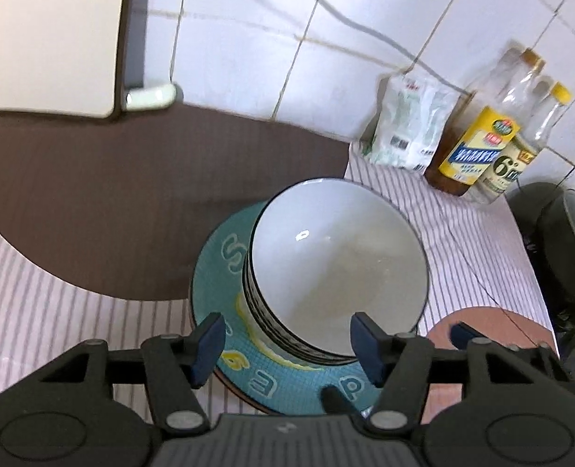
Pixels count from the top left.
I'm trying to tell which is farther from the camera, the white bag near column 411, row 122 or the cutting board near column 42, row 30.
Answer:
the white bag
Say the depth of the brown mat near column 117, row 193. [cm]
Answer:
32.2 centimetres
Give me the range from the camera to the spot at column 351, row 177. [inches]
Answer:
17.6 inches
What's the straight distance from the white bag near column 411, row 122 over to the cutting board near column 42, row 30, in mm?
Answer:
468 millimetres
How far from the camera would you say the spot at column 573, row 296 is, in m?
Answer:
0.427 metres
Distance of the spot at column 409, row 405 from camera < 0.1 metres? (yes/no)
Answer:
yes
